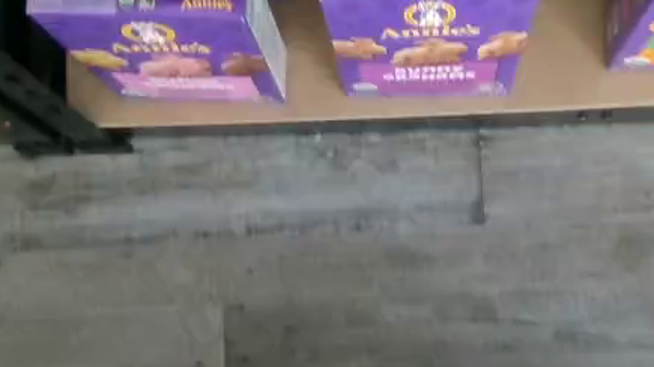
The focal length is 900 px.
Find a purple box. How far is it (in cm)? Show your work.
Pixel: (172, 24)
Edge pixels: (32, 17), (277, 28)
Span in the image = √((277 − 32)² + (28 − 17)²) = 245 px
Actual span ≈ 17.2 cm
Depth = focal length × actual span / span in the image = 900 × 17.2 / 245 = 63.2 cm
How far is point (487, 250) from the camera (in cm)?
81.5
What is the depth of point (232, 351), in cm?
81.5
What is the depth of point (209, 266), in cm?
82.5
